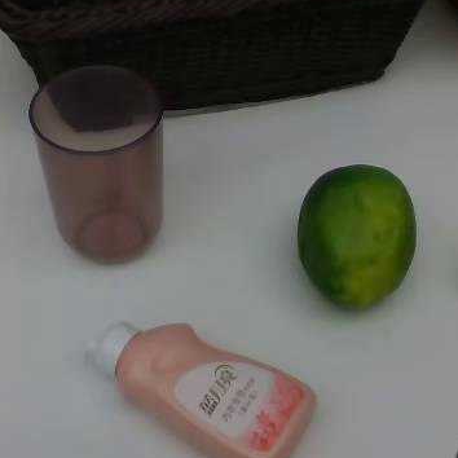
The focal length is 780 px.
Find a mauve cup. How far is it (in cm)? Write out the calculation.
Pixel: (97, 115)
Edge pixels: (96, 66), (96, 260)
Span in pixels = 260 - 66 = 194 px
Actual span ≈ 10.9 cm
Distance = focal length · actual span / span in pixels = 780 · 10.9 / 194 = 43.8 cm
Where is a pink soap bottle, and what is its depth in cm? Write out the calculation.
Pixel: (236, 408)
Edge pixels: (102, 335), (297, 443)
Span in pixels = √((297 - 102)² + (443 - 335)²) = 223 px
Actual span ≈ 11.2 cm
Distance = focal length · actual span / span in pixels = 780 · 11.2 / 223 = 39.2 cm
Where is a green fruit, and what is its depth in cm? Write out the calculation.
Pixel: (356, 223)
Edge pixels: (357, 166), (357, 309)
Span in pixels = 309 - 166 = 143 px
Actual span ≈ 8.0 cm
Distance = focal length · actual span / span in pixels = 780 · 8.0 / 143 = 43.6 cm
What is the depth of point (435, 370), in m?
0.424
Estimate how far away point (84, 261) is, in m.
0.467
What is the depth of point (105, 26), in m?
0.452
